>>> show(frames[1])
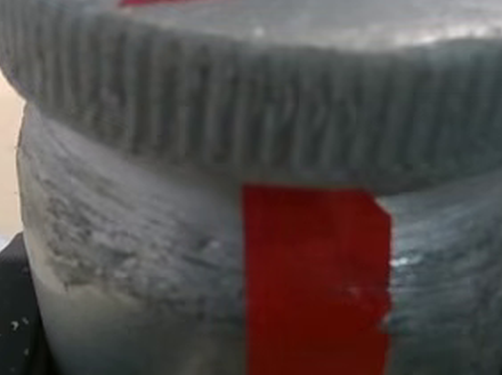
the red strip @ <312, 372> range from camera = 2.2 inches
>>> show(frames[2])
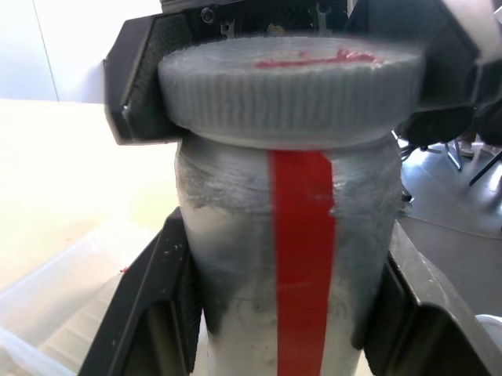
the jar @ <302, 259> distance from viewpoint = 2.2 inches
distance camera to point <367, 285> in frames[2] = 2.4 inches
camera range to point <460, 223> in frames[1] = 2.2 inches
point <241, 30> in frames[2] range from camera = 3.7 inches
